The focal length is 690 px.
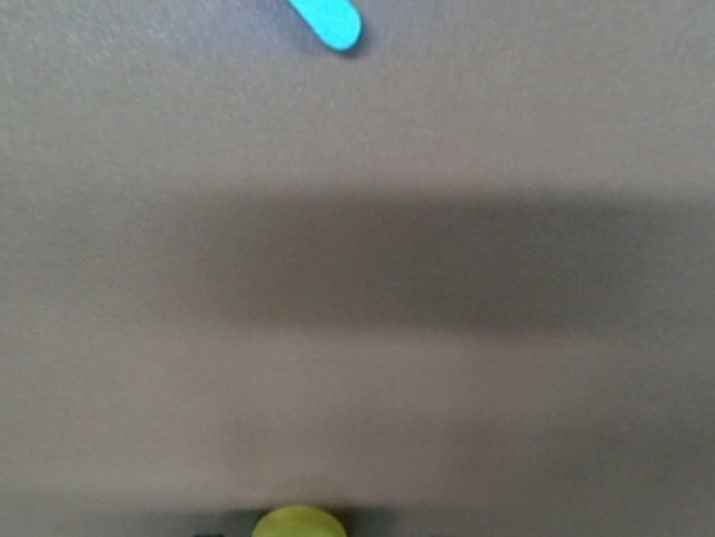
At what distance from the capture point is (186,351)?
0.16m

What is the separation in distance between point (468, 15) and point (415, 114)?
22mm

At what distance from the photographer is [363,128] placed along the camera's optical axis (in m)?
0.15

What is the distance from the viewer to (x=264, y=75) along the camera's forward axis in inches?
5.68

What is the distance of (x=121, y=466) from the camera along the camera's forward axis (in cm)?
16.3

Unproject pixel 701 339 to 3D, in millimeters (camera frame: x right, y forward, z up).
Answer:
(81, 158, -17)

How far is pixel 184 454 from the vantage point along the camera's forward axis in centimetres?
16.2

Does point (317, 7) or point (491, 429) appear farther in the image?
point (491, 429)

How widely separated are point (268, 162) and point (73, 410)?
0.07 meters

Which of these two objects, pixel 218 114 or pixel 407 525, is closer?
pixel 218 114

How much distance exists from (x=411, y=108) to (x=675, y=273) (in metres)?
0.07

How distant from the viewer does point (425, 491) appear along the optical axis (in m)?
0.17

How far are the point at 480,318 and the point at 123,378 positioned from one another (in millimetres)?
83

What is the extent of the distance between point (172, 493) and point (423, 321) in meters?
0.07

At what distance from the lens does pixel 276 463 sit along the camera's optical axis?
0.535 ft

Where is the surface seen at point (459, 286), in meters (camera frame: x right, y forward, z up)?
(0.023, 0.154, -0.004)

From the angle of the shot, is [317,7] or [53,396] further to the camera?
[53,396]

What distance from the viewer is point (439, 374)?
15.9 cm

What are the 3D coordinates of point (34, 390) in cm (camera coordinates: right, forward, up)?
(-7.5, 15.8, -2.8)

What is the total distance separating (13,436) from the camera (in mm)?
160

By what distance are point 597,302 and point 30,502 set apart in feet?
0.47
